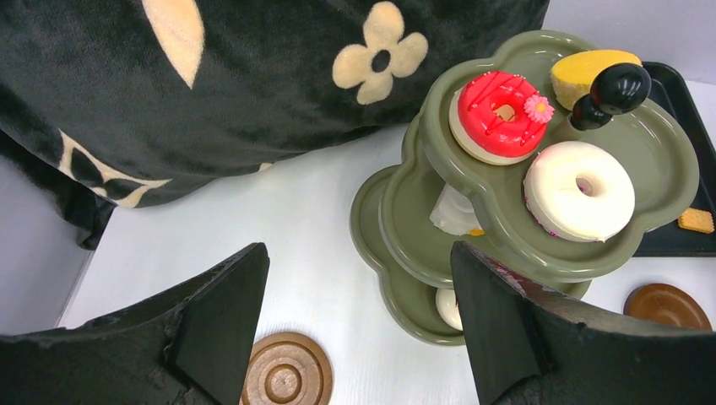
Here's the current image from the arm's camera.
**Placing cropped thumbnails of the yellow cake and the small white donut at (446, 303) side by side in their original left-to-right order, which would be at the left end, the small white donut at (446, 303) or the yellow cake?
[a] the yellow cake [b] the small white donut**
[b]

**Someone behind the camera has a finger on the yellow cake. Should I tell them to slide it right or left to reach the small white donut at (446, 303)?
[a] left [b] right**
[a]

**Of the statements the red donut at (501, 111) is nearer or the small white donut at (446, 303) is nearer, regarding closeness to the lens, which one holds?
[a] the small white donut is nearer [b] the red donut is nearer**
[b]

**Sweeping your eyes across from the left edge, would the red donut at (501, 111) be seen before or after the midpoint?
[a] before [b] after**
[b]

**Turn this photo upside down. Is the gripper then to the right or left of the red donut at (501, 111)?
[a] right [b] left**
[a]

